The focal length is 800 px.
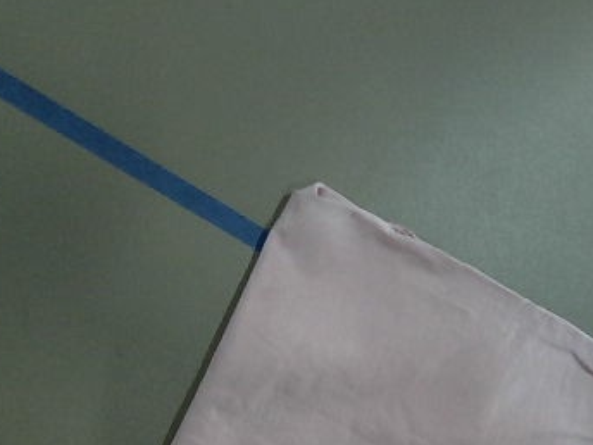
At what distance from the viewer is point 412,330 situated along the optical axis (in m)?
0.340

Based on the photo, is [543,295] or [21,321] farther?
[543,295]

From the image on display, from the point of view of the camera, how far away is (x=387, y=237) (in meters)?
0.348

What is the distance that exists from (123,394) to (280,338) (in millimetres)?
64

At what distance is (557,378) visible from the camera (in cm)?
35.8

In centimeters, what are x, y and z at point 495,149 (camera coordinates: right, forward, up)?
(9.5, 38.3, 3.5)

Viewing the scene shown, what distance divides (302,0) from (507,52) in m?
0.109

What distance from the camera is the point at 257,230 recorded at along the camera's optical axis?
0.328 metres

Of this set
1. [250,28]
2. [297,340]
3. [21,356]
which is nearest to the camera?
[21,356]

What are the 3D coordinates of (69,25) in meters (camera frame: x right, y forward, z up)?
(-0.087, 0.326, 0.075)

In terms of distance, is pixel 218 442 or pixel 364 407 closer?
pixel 218 442

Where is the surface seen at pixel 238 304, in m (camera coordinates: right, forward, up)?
(-0.023, 0.316, -0.032)

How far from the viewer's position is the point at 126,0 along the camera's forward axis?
338 mm

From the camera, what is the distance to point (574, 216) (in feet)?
1.276

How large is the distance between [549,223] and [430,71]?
0.092 meters

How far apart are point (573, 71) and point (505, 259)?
11.7 centimetres

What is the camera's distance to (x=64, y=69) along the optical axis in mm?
320

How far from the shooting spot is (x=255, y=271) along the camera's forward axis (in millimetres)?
322

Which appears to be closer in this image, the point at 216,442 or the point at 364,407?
the point at 216,442

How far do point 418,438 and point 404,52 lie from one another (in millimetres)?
177

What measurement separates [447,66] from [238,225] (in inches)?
5.35

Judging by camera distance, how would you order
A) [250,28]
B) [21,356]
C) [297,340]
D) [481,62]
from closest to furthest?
[21,356] < [297,340] < [250,28] < [481,62]

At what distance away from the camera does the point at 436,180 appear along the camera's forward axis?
14.43 inches
